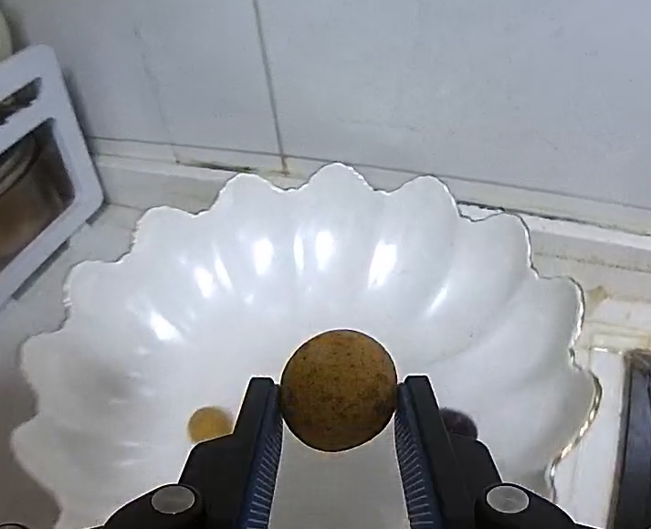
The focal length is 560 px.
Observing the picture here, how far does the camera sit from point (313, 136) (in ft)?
1.257

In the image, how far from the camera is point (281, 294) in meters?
0.358

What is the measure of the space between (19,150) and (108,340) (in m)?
0.207

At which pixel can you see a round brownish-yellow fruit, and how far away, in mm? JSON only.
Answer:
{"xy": [339, 389], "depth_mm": 114}

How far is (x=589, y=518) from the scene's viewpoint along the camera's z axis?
23.3 centimetres

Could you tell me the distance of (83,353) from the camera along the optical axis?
0.294 metres

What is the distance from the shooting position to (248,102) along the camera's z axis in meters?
0.387

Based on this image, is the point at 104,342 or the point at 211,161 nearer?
the point at 104,342

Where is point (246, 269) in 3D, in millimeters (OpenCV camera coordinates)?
(-51, 3, 359)

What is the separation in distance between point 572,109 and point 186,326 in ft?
0.864

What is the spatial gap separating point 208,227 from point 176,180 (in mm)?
112

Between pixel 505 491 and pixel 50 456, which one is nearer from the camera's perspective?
pixel 505 491

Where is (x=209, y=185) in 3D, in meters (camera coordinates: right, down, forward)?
(-0.091, -0.062, 0.432)

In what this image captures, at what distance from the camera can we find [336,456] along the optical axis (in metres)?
0.276

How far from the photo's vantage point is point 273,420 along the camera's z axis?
11.1 cm

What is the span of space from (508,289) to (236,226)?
173mm

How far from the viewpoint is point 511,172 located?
336mm

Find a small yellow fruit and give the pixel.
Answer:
(208, 423)

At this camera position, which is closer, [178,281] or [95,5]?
[178,281]
